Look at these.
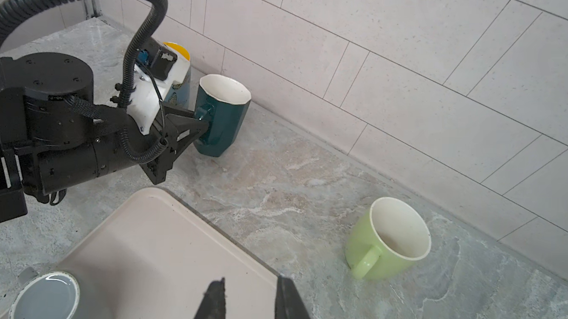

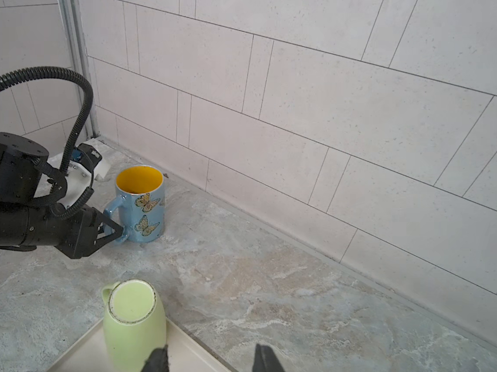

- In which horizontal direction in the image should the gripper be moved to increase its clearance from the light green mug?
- Right.
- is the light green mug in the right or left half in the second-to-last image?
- Right.
